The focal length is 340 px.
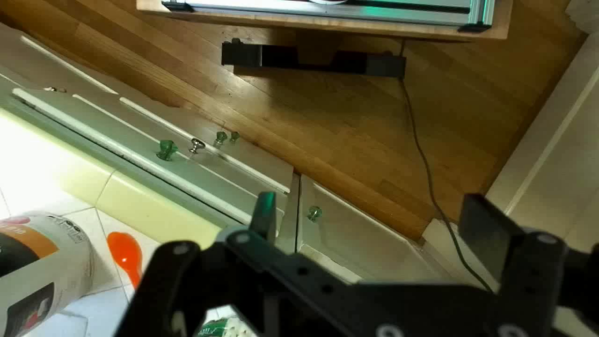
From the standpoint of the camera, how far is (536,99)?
1.09m

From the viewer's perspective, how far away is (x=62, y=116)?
1.355 ft

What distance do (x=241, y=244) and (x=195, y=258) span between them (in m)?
0.01

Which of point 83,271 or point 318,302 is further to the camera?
point 83,271

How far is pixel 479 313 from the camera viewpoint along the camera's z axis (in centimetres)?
8.5

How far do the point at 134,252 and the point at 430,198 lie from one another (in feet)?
3.15

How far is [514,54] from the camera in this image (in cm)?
108.6

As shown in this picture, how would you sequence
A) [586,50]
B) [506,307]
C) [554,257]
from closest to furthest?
1. [506,307]
2. [554,257]
3. [586,50]

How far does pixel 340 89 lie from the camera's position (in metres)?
1.09

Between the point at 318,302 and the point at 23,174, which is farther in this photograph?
the point at 23,174

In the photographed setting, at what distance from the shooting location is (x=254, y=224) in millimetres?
129

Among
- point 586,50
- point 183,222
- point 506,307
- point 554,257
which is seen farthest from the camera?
point 586,50

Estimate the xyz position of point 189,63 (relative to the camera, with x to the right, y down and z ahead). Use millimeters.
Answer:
(-354, -336, 1088)

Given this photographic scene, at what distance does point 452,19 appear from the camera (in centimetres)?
37.9

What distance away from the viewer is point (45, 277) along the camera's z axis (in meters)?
0.36

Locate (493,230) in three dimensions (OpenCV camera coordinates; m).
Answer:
(0.074, 0.024, 0.132)

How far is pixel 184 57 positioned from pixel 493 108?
39.51 inches

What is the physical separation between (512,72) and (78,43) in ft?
4.51

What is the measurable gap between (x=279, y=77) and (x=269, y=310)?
104.9 centimetres

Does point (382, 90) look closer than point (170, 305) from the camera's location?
No

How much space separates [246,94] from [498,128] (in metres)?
0.82

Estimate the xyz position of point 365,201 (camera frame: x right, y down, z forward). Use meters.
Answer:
(0.214, 0.106, 1.146)

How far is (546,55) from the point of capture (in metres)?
1.08
